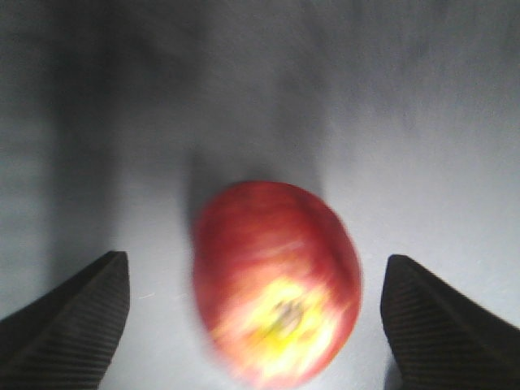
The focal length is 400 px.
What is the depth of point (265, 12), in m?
0.200
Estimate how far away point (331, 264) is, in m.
0.140
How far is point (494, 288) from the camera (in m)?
0.226
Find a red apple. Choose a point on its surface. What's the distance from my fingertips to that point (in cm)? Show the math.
Where the fingertips would meet: pixel (260, 280), depth ≈ 12.0 cm
Red apple: pixel (277, 272), depth ≈ 13.6 cm
Ahead = object depth − fingertip depth = 13.6 − 12.0 = 1.6 cm
Right of the fingertips ≈ 0.6 cm
Down from the fingertips ≈ 0.1 cm
Distance = √(ahead² + right² + down²) = √(1.6² + 0.6² + 0.1²) = 1.7 cm
